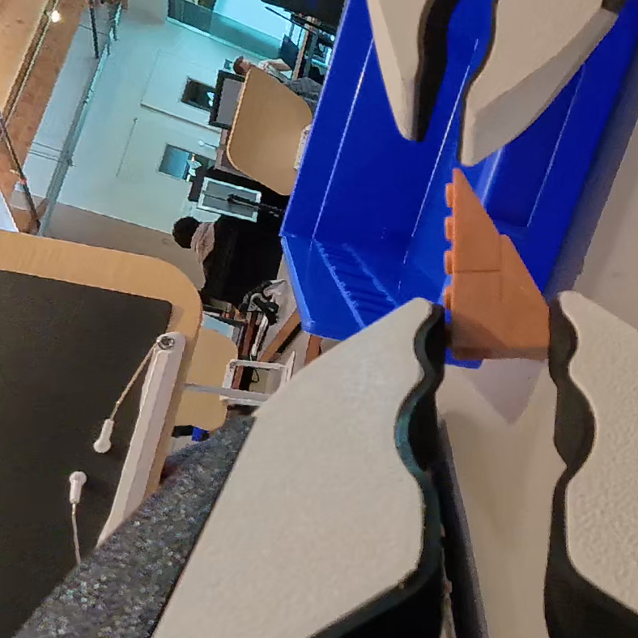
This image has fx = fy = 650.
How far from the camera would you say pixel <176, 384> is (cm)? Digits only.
56.6
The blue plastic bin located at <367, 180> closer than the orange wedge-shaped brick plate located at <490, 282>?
Nope
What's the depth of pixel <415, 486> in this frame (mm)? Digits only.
81
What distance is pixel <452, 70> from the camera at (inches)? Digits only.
20.2
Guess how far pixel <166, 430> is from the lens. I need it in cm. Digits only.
55.7
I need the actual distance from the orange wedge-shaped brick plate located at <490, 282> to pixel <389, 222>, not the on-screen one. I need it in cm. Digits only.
42.5
